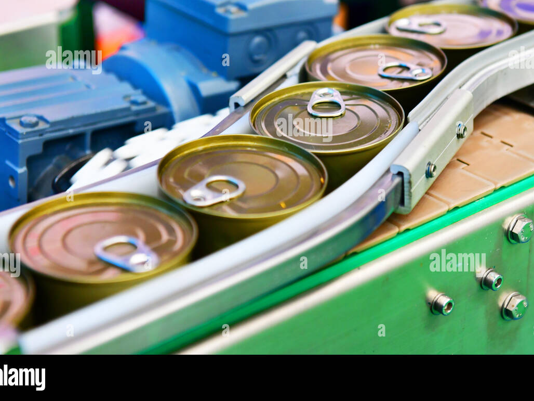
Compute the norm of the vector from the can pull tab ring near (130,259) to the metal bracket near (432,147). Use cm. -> approx 16.6 centimetres
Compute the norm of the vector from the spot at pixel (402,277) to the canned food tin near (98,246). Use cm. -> approx 15.3 centimetres
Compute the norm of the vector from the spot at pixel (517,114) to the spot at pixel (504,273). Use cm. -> approx 11.6 centimetres
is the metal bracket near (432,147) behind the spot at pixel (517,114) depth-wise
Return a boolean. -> False
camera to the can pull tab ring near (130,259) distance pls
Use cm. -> Depth: 55.2 centimetres.
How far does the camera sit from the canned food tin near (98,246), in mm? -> That's 557 millimetres.
